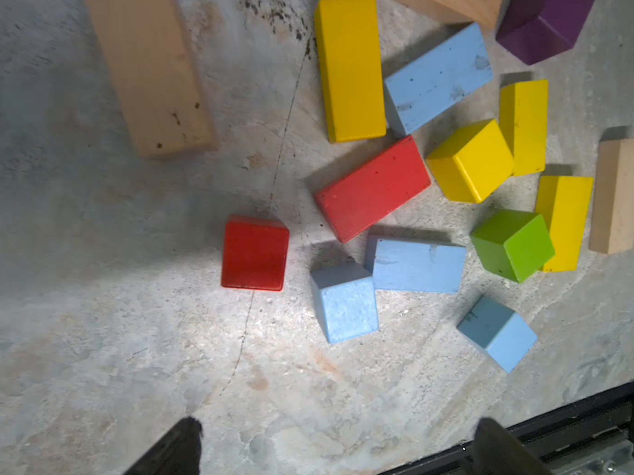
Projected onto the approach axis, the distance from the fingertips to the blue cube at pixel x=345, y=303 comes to 7.0 cm.
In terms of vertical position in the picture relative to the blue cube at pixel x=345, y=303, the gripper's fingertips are further down.
